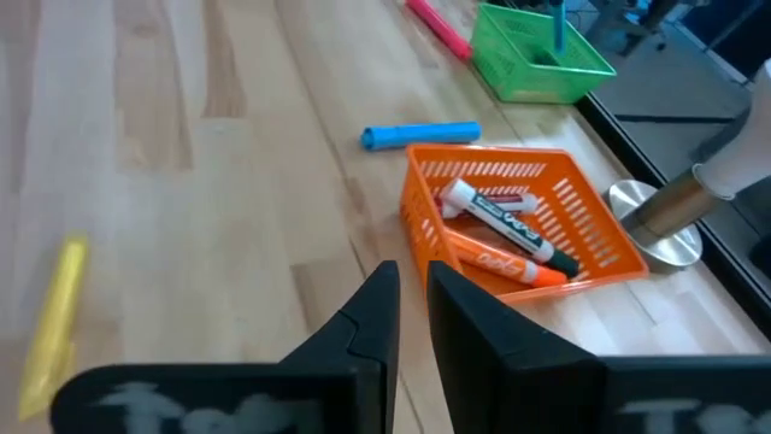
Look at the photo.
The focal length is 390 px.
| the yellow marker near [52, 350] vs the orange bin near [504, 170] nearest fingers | The yellow marker. |
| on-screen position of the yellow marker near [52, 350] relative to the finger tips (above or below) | Below. |
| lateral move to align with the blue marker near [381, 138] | 1.3 cm to the left. |
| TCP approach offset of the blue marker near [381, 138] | 21.9 cm. |
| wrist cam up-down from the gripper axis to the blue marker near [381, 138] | 0.2 cm up. |
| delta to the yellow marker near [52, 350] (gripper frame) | 15.6 cm to the left, 6.0 cm down, 4.2 cm forward. |
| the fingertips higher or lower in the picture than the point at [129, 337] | Higher. |
